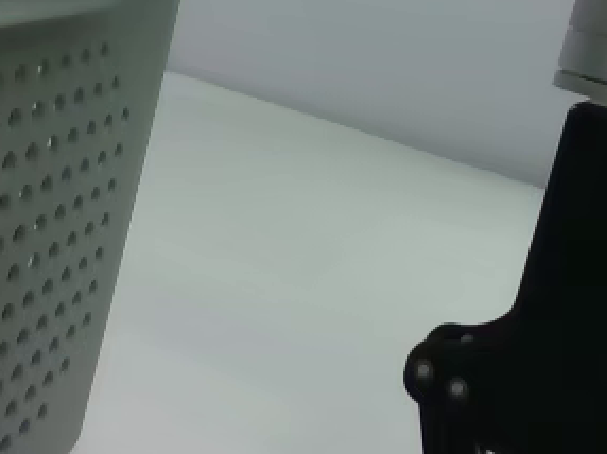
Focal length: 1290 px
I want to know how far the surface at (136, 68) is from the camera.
About 13.2in from the camera.
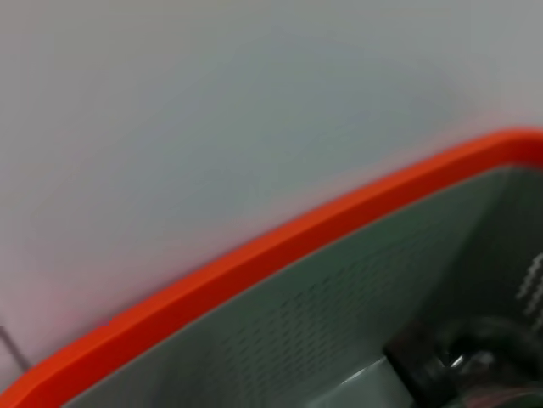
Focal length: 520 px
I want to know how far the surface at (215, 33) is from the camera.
About 7.6in from the camera.
